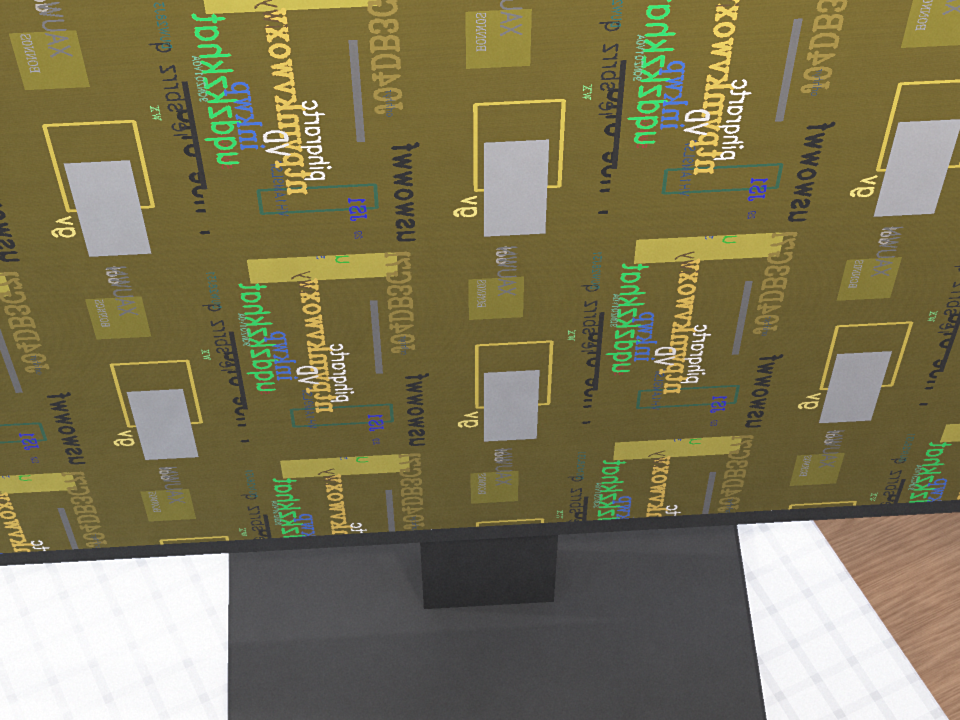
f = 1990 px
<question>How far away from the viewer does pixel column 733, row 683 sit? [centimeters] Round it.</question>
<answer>82 centimeters</answer>
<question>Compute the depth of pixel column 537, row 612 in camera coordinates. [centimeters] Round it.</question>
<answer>84 centimeters</answer>
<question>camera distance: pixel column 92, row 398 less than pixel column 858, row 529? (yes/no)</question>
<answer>Yes</answer>
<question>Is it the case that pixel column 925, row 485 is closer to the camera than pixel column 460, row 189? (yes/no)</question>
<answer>No</answer>
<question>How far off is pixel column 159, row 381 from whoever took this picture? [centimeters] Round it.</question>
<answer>66 centimeters</answer>
